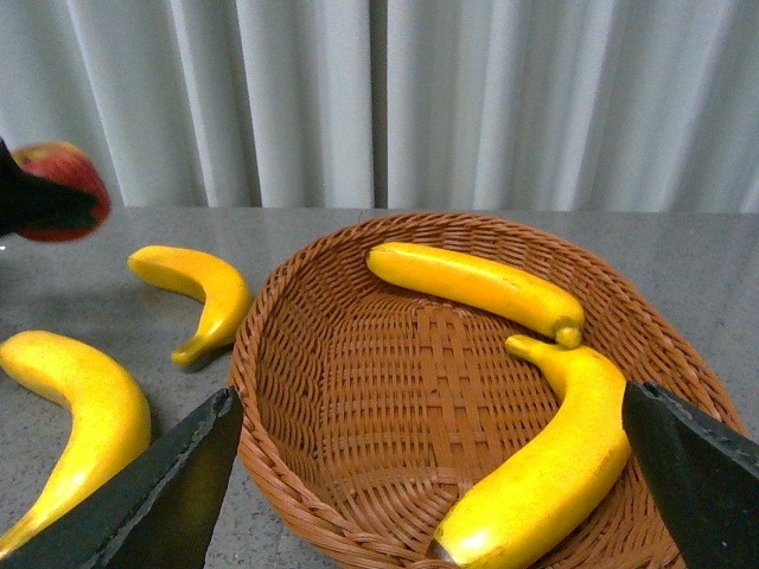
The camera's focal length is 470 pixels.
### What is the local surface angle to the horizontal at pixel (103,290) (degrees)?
0

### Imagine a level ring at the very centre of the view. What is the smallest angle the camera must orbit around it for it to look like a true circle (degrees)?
60

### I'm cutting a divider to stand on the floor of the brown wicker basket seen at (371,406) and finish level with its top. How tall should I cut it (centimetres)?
6

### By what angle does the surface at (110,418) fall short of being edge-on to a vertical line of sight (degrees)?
79

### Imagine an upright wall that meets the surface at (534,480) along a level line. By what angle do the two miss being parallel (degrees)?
88

